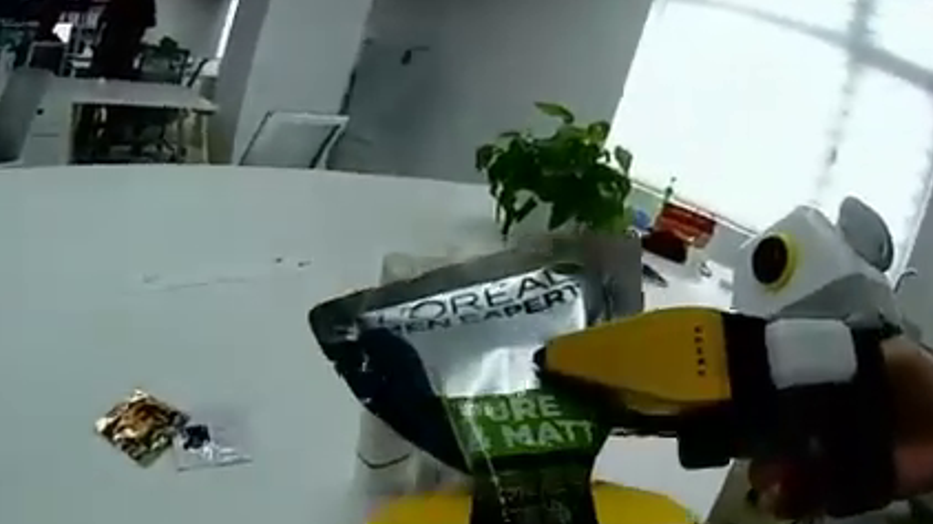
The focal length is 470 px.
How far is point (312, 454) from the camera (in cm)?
32.0
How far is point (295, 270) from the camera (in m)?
0.602
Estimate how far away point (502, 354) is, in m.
0.127
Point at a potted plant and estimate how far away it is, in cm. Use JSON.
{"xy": [564, 169], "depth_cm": 99.9}
